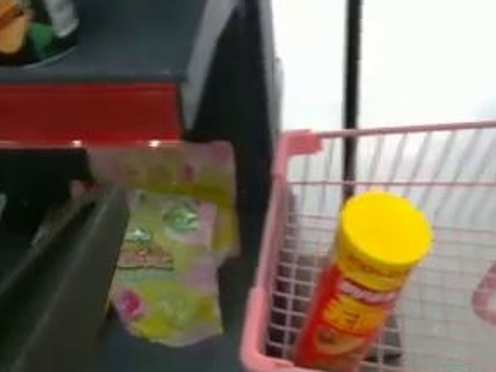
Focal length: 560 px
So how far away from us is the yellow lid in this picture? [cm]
About 40.7 centimetres
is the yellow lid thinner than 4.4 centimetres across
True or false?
False
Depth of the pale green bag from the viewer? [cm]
About 60.8 centimetres
